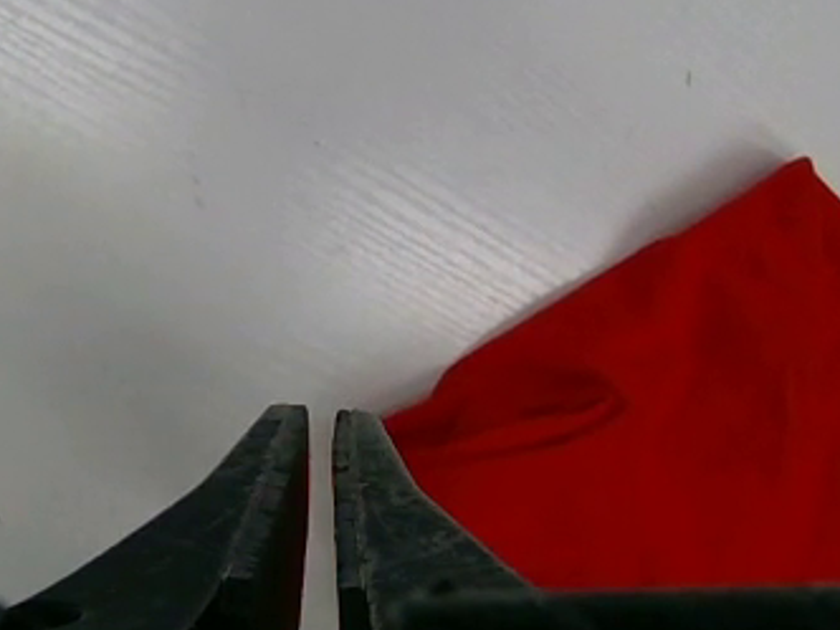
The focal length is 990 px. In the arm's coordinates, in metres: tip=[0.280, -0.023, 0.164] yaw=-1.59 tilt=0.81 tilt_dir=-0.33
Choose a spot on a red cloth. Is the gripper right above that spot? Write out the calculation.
Red cloth: pixel (691, 423)
Going straight down, the gripper lands at: (179, 311)
Error right in the picture ~ 0.170 m
Error up in the picture ~ -0.044 m
Picture right, in the arm's axes = (cos(yaw), sin(yaw)) = (cos(-1.59), sin(-1.59)) = (-0.019, -1.000)
Picture up, in the arm's axes = (-sin(yaw), cos(yaw)) = (1.000, -0.019)
Move = error right * picture right + error up * picture up = 0.170 * (-0.019, -1.000) + (-0.044) * (1.000, -0.019) = (-0.047, -0.169) m
Target = tip + move = (0.280, -0.023) + (-0.047, -0.169) = (0.233, -0.192) m
Length of the move = sqrt((-0.047)**2 + (-0.169)**2) = 0.175 m
Lined up (within 0.02 m)? 0.175 >= 0.02, so no
